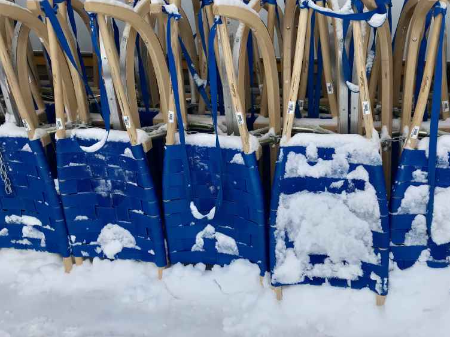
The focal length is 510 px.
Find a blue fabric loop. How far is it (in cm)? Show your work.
Position in the image: (63, 40)
Endpoints: (42, 0), (94, 100)
Apparent size = √((94 - 42)² + (100 - 0)²) = 113 px
True size ≈ 34.8 cm
Distance from the camera = focal length · true size / apparent size = 510 · 34.8 / 113 = 157.1 cm
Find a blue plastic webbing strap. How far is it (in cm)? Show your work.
Position in the image: (435, 115)
Endpoints: (429, 238), (438, 3)
Apparent size = √((438 - 429)² + (238 - 3)²) = 235 px
True size ≈ 68.4 cm
Distance from the camera = focal length · true size / apparent size = 510 · 68.4 / 235 = 148.4 cm
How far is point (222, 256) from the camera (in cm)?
177.4
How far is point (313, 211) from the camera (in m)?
1.597
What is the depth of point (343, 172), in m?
1.541
